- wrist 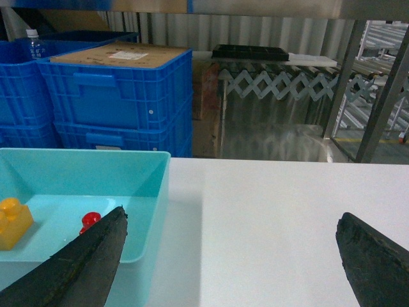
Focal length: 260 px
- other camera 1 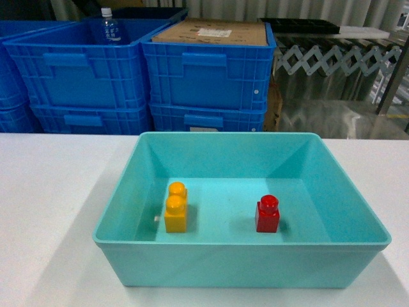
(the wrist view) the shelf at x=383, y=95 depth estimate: 36.6 in
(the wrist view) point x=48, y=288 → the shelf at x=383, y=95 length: 44.7 in
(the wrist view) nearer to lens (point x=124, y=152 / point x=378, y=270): point x=378, y=270
